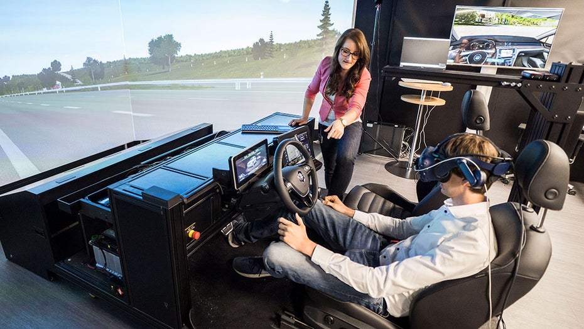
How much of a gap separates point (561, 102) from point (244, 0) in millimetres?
4415

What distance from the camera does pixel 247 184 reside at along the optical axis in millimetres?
1578

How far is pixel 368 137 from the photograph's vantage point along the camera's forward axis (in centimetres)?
453

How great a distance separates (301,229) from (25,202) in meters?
1.61

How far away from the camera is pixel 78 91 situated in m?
4.67

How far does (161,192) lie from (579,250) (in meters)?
3.27

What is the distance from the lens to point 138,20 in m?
4.58

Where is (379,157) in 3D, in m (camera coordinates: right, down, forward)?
(1.28, -0.10, 4.51)

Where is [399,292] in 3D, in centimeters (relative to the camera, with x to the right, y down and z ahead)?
(41, 49, 119)

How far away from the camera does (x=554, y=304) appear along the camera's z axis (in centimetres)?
202

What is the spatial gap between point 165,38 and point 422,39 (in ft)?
13.9

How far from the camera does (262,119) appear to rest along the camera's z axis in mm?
2754

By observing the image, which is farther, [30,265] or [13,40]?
[13,40]

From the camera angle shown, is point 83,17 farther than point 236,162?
Yes

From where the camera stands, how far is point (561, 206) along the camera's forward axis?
1048 millimetres

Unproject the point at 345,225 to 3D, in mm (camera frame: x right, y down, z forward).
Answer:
(304, 345, 1744)

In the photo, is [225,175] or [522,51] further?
[522,51]

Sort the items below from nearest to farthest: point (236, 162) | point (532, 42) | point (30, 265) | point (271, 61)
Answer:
point (236, 162) < point (30, 265) < point (532, 42) < point (271, 61)

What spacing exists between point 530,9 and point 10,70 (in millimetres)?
5735

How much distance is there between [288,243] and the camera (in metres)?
1.41

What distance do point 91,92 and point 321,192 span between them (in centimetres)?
426

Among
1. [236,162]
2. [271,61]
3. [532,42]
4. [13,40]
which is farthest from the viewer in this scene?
[271,61]

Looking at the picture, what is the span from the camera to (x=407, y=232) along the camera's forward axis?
5.44 ft
